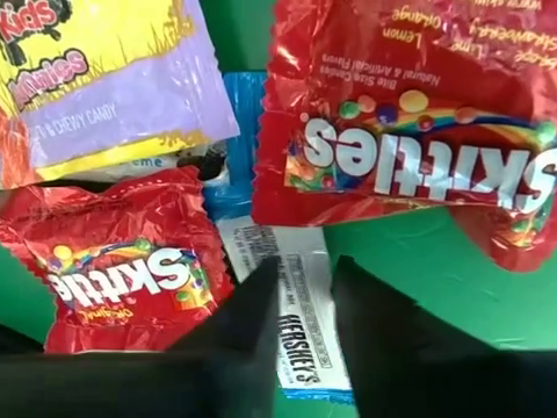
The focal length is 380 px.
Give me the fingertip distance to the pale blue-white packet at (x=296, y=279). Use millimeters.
4 millimeters
